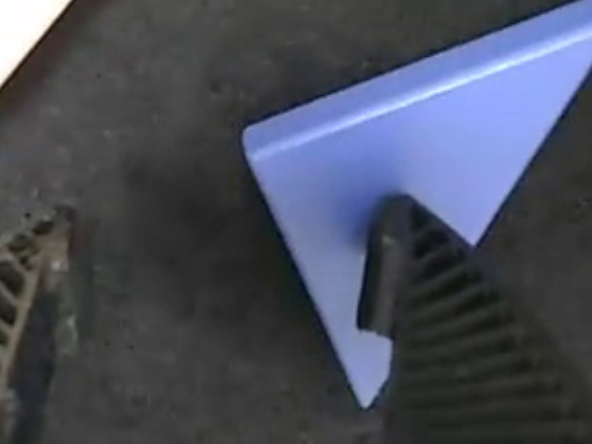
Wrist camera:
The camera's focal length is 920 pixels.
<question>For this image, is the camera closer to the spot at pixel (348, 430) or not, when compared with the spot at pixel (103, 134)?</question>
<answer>No</answer>
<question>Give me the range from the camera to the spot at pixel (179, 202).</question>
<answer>0.122 m</answer>
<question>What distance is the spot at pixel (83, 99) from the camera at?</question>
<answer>0.113 m</answer>
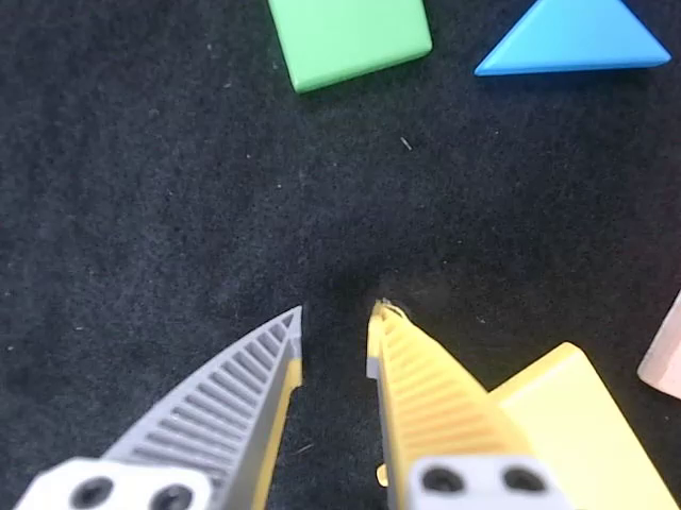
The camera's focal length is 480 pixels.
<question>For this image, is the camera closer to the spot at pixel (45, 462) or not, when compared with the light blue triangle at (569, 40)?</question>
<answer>No</answer>
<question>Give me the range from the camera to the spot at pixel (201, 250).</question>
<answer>0.146 m</answer>
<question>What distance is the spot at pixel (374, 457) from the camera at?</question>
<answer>0.151 m</answer>
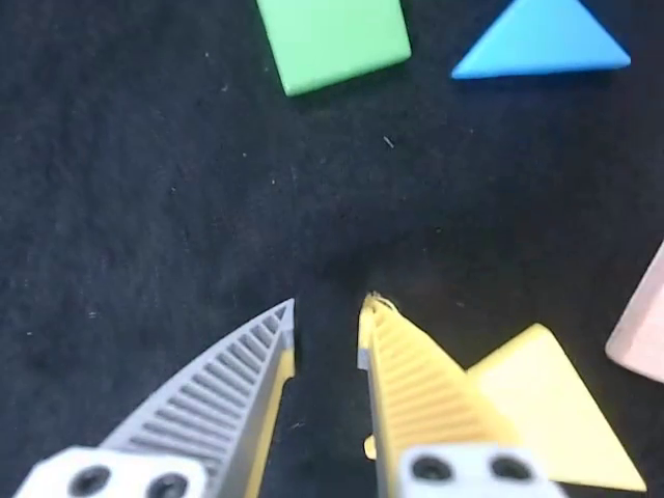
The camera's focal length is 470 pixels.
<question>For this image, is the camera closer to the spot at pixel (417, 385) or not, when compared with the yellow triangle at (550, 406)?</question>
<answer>Yes</answer>
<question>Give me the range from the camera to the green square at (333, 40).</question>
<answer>0.135 m</answer>
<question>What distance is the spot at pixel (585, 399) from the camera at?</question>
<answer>0.152 m</answer>
